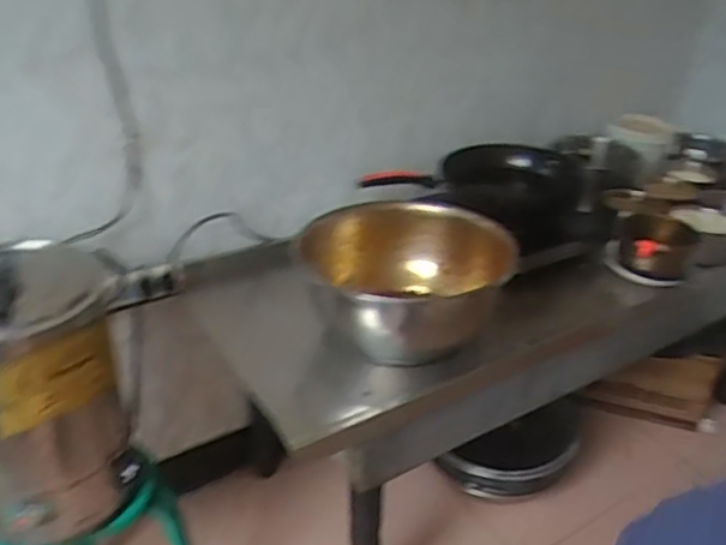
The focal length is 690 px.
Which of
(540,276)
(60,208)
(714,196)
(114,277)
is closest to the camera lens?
(114,277)

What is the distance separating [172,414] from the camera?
5.036 ft

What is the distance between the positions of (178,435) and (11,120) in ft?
2.443

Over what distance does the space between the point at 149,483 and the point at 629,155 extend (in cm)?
122.4

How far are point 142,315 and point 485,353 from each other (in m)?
0.699

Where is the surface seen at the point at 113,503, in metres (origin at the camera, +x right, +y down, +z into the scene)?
(-0.387, 0.360, 1.098)

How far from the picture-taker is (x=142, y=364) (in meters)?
1.471

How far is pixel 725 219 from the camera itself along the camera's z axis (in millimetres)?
1452

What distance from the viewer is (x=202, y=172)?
4.830 ft

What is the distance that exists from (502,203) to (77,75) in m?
0.901

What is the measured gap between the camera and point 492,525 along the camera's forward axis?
1.524 metres

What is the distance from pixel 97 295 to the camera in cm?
96.0

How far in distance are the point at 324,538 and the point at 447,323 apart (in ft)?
2.151

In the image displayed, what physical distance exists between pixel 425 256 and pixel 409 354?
254mm

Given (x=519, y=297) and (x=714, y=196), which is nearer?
(x=519, y=297)

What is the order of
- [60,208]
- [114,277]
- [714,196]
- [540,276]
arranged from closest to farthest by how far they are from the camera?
[114,277], [60,208], [540,276], [714,196]

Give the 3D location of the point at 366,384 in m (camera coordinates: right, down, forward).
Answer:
(0.007, 0.188, 1.152)

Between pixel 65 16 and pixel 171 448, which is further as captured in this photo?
pixel 171 448

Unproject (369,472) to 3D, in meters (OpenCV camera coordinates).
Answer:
(0.011, 0.334, 1.149)

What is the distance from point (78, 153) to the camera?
121.8 centimetres

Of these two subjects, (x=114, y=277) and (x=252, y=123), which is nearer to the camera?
(x=114, y=277)

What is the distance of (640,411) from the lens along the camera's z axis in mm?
1764

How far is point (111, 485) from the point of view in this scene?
1090mm
